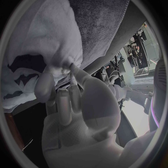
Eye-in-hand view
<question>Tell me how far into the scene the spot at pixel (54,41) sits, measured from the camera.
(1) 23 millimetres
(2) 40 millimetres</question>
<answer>2</answer>
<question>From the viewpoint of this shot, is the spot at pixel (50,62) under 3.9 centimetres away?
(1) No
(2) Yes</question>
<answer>1</answer>
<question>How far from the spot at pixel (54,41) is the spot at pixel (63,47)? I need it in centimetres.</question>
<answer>1.7 centimetres</answer>
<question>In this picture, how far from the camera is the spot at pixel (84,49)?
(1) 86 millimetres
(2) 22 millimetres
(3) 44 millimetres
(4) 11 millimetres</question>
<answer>1</answer>
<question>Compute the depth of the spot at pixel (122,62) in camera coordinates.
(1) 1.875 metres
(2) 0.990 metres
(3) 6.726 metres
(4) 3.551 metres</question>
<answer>2</answer>
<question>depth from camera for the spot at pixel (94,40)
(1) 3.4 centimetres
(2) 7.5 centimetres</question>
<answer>2</answer>
